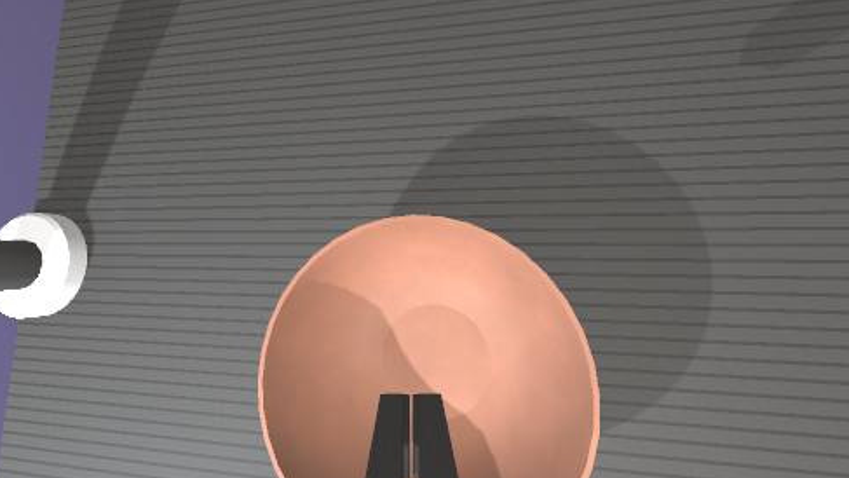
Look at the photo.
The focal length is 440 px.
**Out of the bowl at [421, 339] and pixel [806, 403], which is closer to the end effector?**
bowl

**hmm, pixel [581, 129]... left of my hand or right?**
right

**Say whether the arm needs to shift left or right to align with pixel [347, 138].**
left

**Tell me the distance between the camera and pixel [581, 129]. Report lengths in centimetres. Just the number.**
31.5

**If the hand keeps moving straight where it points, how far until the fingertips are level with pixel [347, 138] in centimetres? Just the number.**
21.5

